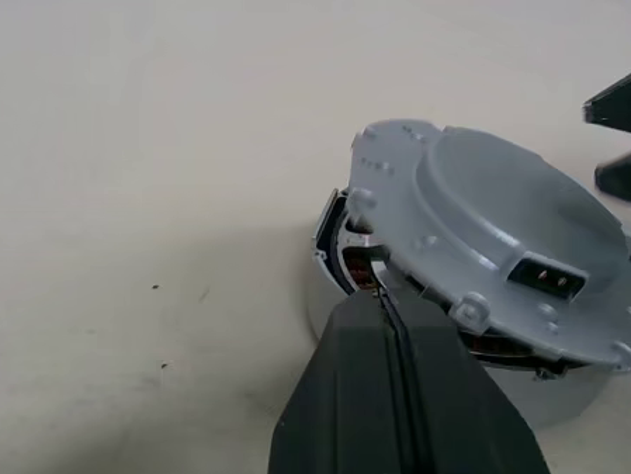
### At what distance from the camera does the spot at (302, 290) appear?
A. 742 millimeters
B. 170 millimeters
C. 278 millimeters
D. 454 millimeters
B

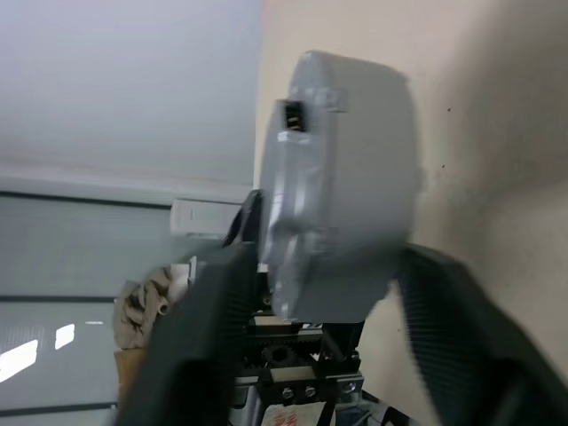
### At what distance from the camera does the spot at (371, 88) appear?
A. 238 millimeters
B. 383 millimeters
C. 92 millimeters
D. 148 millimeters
C

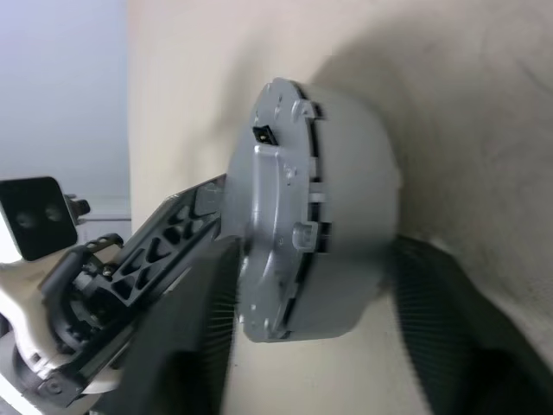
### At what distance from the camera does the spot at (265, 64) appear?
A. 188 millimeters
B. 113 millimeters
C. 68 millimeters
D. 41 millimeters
A

